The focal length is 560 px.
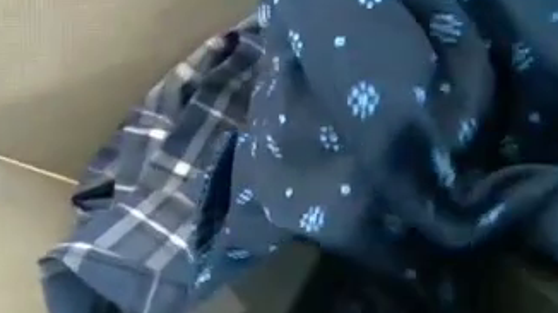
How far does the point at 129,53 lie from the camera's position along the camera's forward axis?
24.6cm

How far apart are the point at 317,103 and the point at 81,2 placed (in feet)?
0.52

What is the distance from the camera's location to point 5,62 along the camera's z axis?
0.754ft

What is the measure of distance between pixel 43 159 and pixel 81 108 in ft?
0.12

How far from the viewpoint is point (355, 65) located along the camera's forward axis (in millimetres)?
86

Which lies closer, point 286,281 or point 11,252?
point 286,281

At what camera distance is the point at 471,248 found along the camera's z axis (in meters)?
0.08

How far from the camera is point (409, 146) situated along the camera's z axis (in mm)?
82

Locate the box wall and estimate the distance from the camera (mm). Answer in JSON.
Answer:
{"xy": [11, 16], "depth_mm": 216}

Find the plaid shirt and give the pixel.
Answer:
[156, 230]

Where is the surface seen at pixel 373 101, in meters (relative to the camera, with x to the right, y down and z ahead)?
(0.015, -0.008, 0.083)

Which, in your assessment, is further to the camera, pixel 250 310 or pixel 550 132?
pixel 550 132

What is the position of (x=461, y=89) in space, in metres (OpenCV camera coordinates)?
(0.029, -0.011, 0.086)

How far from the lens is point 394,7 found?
87 millimetres

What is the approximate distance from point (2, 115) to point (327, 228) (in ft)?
0.68

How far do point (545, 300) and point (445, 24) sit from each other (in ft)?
0.15

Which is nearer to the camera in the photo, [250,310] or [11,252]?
[250,310]

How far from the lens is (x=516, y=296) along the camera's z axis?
3.13 inches

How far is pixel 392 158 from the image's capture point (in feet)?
0.27

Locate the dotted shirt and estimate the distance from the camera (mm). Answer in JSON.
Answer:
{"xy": [538, 67], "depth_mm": 88}
